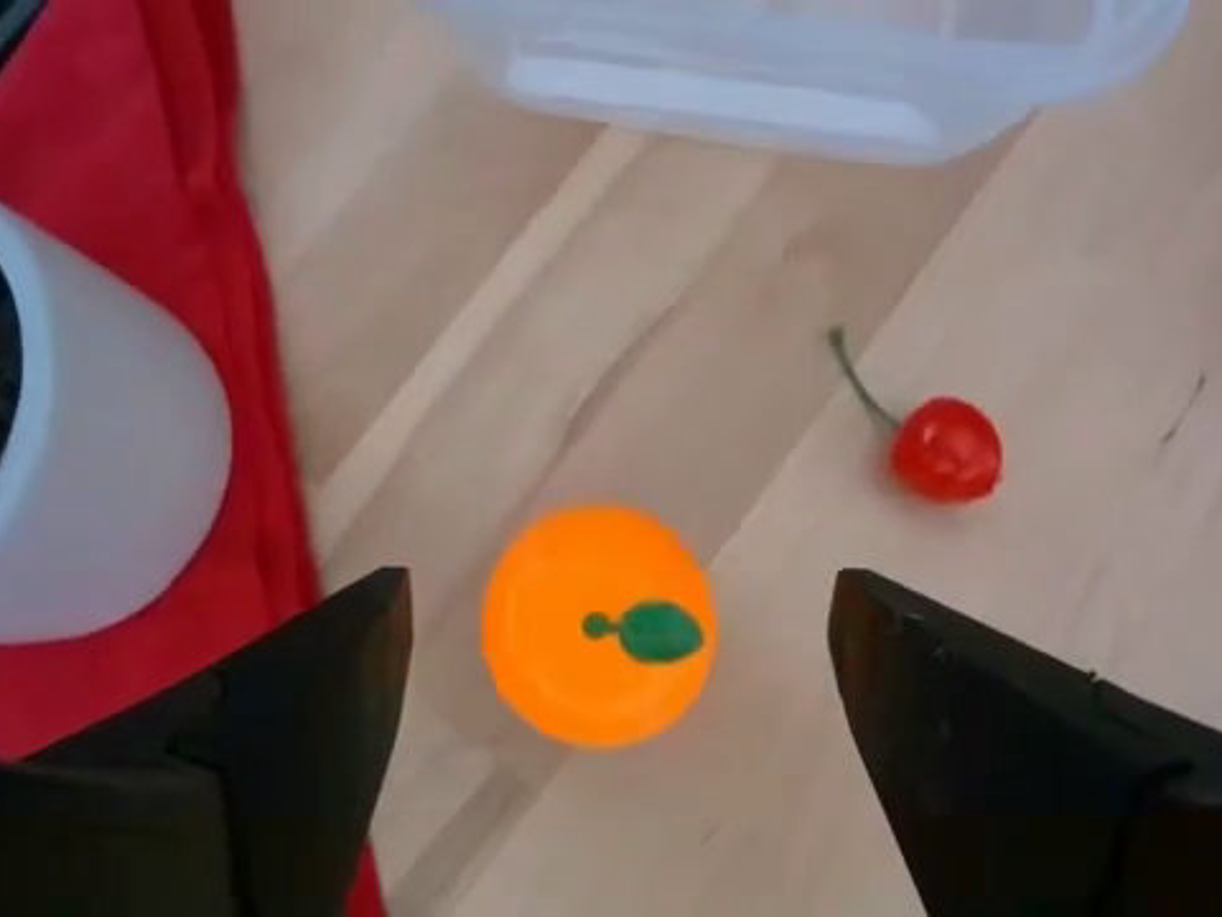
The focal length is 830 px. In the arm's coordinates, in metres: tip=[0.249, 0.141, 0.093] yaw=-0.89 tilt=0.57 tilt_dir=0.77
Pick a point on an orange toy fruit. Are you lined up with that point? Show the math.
Orange toy fruit: at (596, 615)
Spot straight below the gripper: (614, 623)
Gap right in the picture ≈ -0.002 m
Gap up in the picture ≈ 0.002 m
Picture right, in the arm's axes = (cos(yaw), sin(yaw)) = (cos(-0.89), sin(-0.89)) = (0.629, -0.777)
Picture up, in the arm's axes = (-sin(yaw), cos(yaw)) = (0.777, 0.629)
Move = gap right × picture right + gap up × picture up = -0.002 × (0.629, -0.777) + 0.002 × (0.777, 0.629) = (0.000, 0.003) m
New position = tip + move = (0.249, 0.141) + (0.000, 0.003) = (0.249, 0.144) m
Length of the move = √(0.000² + 0.003²) = 0.003 m
Lined up (within 0.02 m)? 0.003 < 0.02, so yes
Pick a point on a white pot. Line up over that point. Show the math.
White pot: at (70, 546)
Spot straight below the gripper: (614, 623)
Gap right in the picture ≈ -0.107 m
Gap up in the picture ≈ 0.014 m
Picture right, in the arm's axes = (cos(yaw), sin(yaw)) = (cos(-0.89), sin(-0.89)) = (0.629, -0.777)
Picture up, in the arm's axes = (-sin(yaw), cos(yaw)) = (0.777, 0.629)
Move = gap right × picture right + gap up × picture up = -0.107 × (0.629, -0.777) + 0.014 × (0.777, 0.629) = (-0.056, 0.092) m
New position = tip + move = (0.249, 0.141) + (-0.056, 0.092) = (0.193, 0.233) m
Length of the move = √((-0.056)² + 0.092²) = 0.108 m
Lined up already (within 0.02 m)? 0.108 ≥ 0.02, so no
